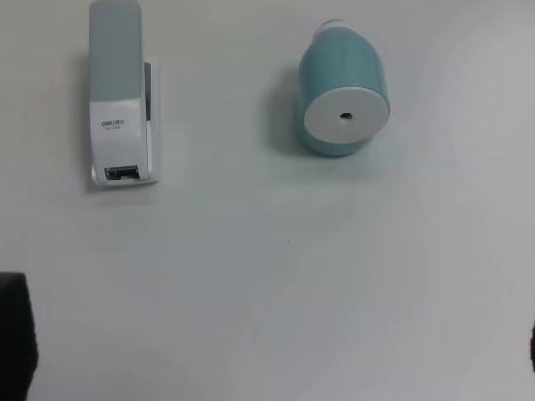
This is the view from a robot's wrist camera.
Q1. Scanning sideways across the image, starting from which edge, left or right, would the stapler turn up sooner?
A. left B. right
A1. A

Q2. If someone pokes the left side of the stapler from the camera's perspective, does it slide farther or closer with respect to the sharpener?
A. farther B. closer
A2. B

